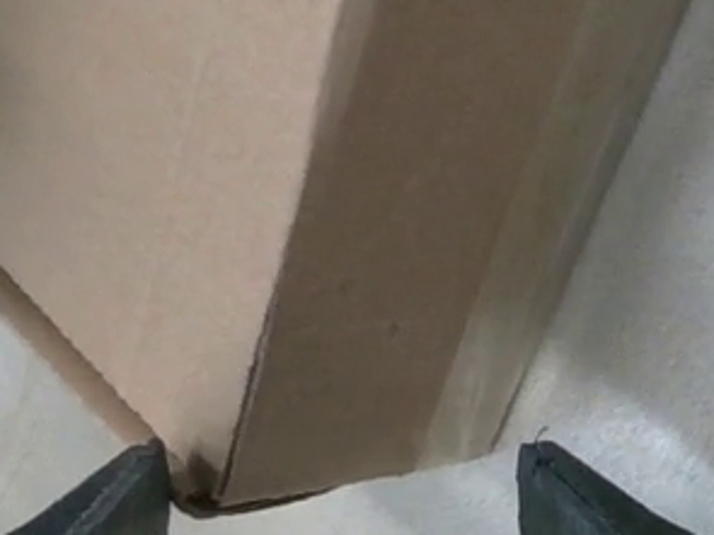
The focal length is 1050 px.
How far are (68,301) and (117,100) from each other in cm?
3.7

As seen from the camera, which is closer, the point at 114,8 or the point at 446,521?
the point at 114,8

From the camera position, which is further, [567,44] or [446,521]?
[446,521]

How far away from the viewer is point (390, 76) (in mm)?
130

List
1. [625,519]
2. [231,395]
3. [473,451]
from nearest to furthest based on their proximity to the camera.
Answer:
[625,519] < [231,395] < [473,451]

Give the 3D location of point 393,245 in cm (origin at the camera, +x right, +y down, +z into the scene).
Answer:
(0.5, -0.3, 14.6)

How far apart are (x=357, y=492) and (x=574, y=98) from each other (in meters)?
0.103

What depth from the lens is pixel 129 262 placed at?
16.1 centimetres

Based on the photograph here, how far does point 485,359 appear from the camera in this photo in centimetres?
17.4

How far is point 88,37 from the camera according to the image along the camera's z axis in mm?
164

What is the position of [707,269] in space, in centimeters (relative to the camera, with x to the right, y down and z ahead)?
(5.3, 0.0, 15.9)

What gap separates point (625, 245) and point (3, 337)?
228 millimetres

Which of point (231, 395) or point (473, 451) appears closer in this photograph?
point (231, 395)

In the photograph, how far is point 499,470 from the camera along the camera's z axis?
0.192 metres

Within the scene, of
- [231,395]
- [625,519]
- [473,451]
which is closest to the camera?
[625,519]

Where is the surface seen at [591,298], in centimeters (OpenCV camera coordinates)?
(3.9, 0.5, 17.5)

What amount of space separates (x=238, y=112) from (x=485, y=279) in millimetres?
48

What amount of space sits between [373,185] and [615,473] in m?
0.070

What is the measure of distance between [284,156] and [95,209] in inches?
1.86

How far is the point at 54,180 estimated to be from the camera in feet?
0.578

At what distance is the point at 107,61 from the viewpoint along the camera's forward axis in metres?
0.161

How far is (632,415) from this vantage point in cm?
17.1

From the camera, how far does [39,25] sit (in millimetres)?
175
